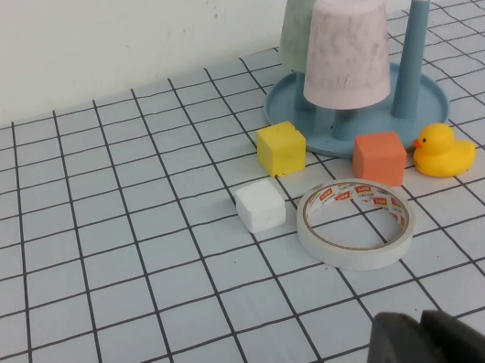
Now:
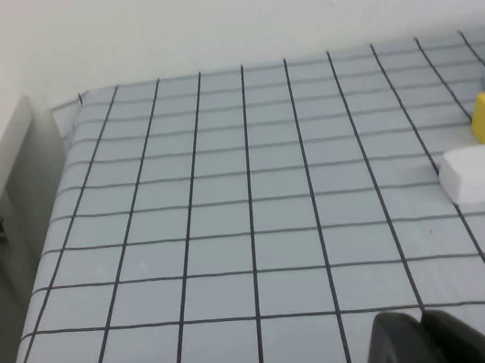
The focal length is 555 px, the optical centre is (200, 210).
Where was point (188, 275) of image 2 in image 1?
[32, 348]
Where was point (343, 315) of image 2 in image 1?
[174, 357]
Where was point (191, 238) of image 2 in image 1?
[31, 307]
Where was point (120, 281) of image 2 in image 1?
out of view
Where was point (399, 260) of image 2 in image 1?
[213, 294]
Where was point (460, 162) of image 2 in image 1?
[249, 199]
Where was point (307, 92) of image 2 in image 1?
[119, 136]
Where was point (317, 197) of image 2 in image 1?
[141, 243]
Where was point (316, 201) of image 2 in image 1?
[140, 248]
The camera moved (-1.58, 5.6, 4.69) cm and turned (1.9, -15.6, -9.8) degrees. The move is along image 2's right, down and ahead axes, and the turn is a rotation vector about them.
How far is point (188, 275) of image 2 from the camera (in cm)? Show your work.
In image 1: (32, 348)
Lens distortion: small
With the camera's turn undone = (32, 348) rotated by (-1.9, 15.6, 9.8) degrees = (165, 344)
Disparity in y = 344 − 275 = 69 px
Pixels from centre = 344 − 210 = 134 px
Depth = (focal length × move down − pixels from centre × move ahead) / disparity = (555 × 5.6 − 134 × 4.69) / 69 = (3108 − 628.46) / 69 = 2479.54 / 69 = 35.9 cm
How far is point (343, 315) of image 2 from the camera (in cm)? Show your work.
In image 1: (174, 357)
Lens distortion: small
With the camera's turn undone = (174, 357) rotated by (-1.9, 15.6, 9.8) degrees = (300, 386)
Disparity in y = 386 − 315 = 71 px
Pixels from centre = 386 − 210 = 176 px
Depth = (focal length × move down − pixels from centre × move ahead) / disparity = (555 × 5.6 − 176 × 4.69) / 71 = (3108 − 825.44) / 71 = 2282.56 / 71 = 32.1 cm
